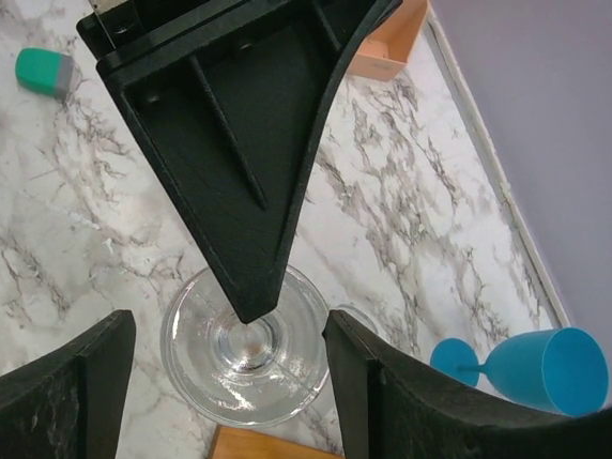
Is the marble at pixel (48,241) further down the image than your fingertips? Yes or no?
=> no
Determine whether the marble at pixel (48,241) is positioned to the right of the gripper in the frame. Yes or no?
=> no
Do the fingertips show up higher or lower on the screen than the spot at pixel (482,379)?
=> higher
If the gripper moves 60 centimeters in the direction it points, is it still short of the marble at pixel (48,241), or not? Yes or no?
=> no
